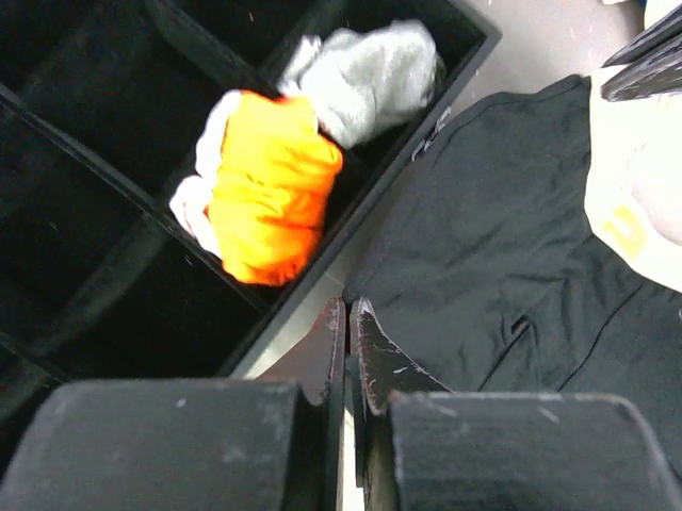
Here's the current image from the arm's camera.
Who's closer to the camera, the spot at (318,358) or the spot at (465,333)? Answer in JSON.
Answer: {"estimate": "spot at (318,358)"}
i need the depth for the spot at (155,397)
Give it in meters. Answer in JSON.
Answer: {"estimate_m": 0.033}
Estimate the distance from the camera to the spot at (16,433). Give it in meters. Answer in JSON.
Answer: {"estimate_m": 0.236}
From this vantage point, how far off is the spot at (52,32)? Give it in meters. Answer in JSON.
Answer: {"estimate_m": 0.219}
